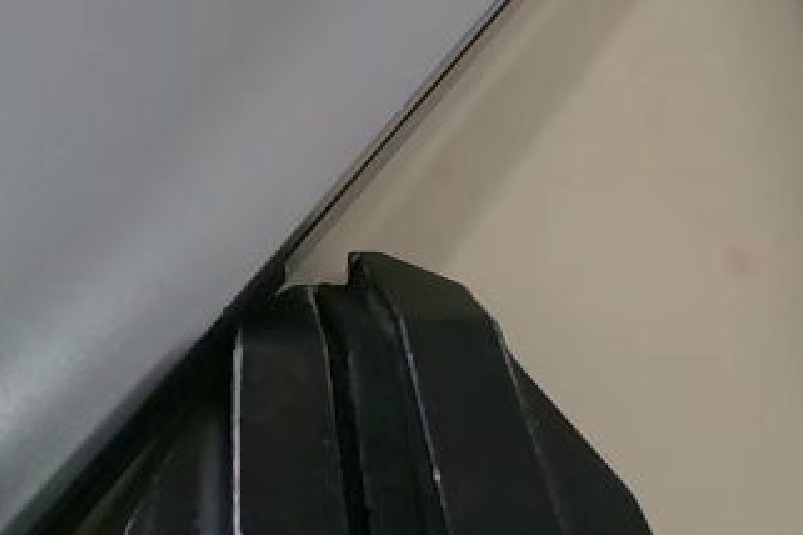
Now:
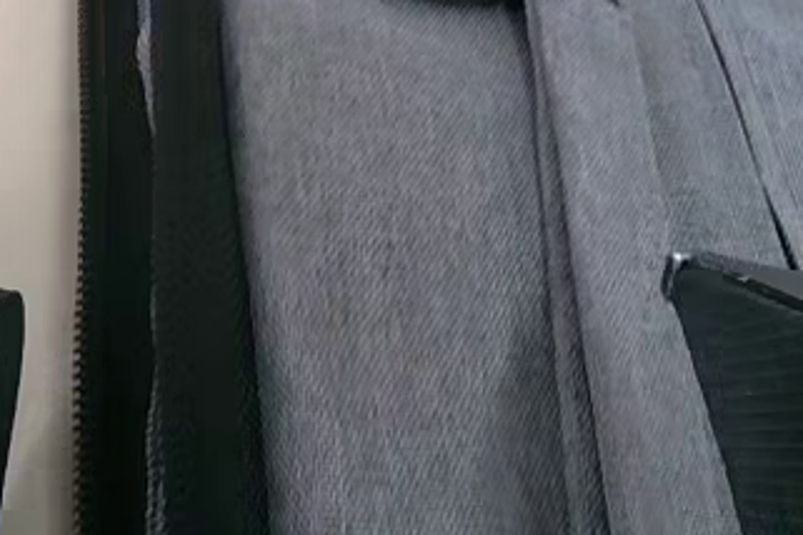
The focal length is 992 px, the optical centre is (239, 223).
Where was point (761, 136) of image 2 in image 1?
out of view
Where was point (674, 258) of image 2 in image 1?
out of view
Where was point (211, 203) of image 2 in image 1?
out of view
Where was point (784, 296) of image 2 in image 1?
out of view
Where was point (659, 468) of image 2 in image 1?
out of view
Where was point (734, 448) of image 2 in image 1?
on the gripper
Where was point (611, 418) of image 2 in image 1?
out of view
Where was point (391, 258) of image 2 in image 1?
out of view
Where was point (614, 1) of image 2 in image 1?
out of view
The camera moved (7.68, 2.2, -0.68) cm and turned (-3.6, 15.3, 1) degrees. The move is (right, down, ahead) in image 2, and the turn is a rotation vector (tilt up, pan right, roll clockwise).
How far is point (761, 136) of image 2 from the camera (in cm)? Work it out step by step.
In image 1: out of view, so can't triangulate
Depth by eye ≈ 15.7 cm
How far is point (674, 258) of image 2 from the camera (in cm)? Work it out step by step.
In image 1: out of view, so can't triangulate
Depth by eye ≈ 10.5 cm
